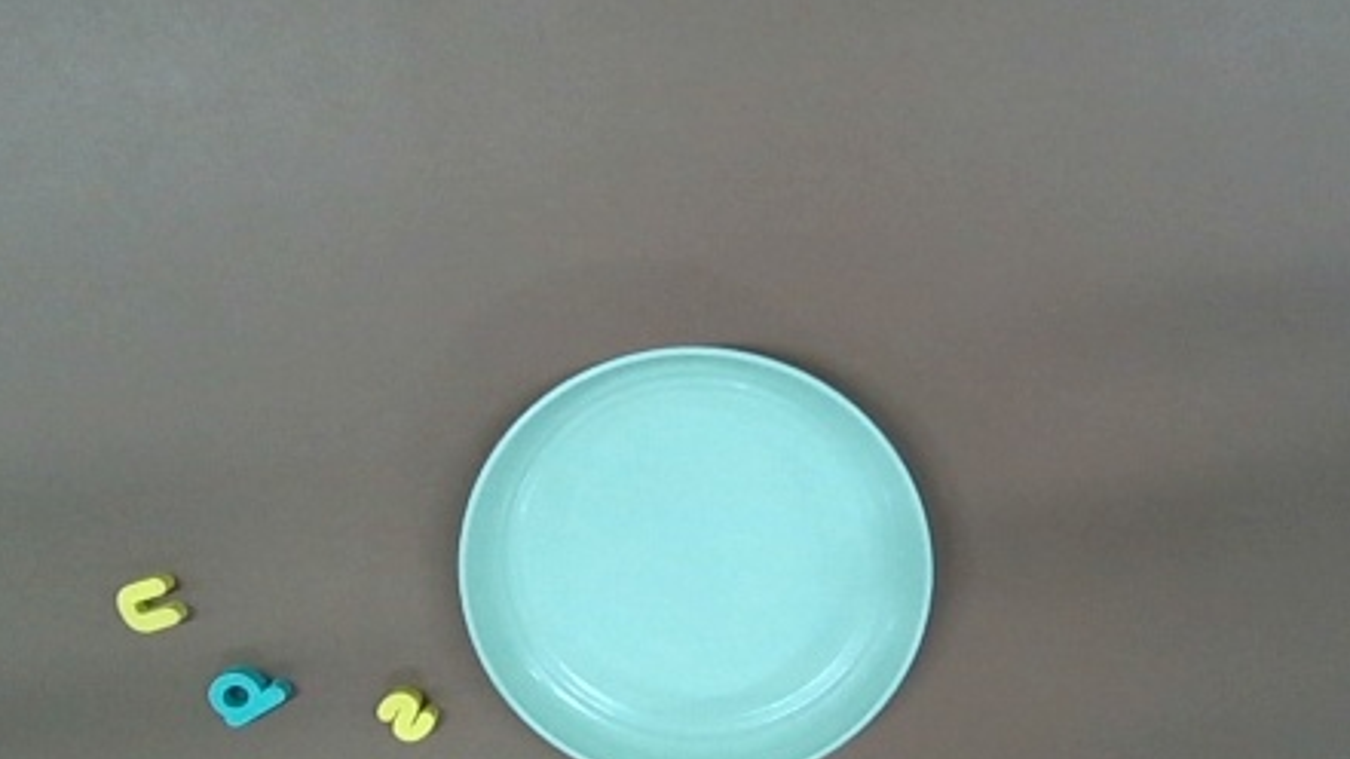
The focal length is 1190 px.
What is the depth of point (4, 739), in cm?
54.0
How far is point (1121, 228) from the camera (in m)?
0.481
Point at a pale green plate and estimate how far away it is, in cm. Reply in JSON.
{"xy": [699, 573], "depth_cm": 52.0}
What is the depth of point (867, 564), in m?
0.516
